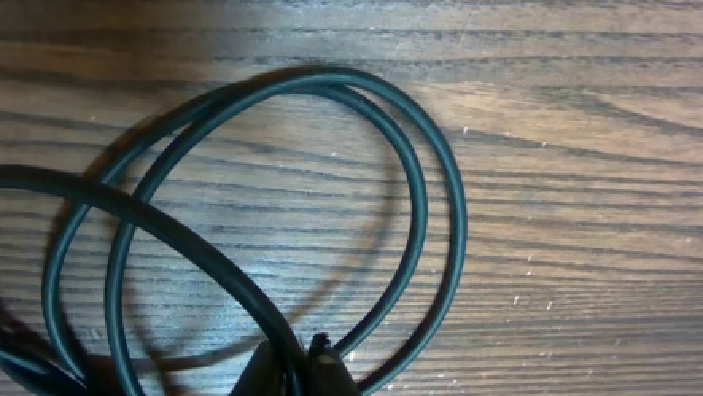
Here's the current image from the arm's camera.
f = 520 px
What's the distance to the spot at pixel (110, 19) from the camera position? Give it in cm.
10.3 cm

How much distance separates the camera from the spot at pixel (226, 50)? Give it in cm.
11.2 cm

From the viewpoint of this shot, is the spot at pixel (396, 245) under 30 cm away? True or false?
true

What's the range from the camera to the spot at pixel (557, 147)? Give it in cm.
14.5 cm

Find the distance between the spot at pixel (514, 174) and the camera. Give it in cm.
14.5 cm

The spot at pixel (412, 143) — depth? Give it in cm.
13.3 cm

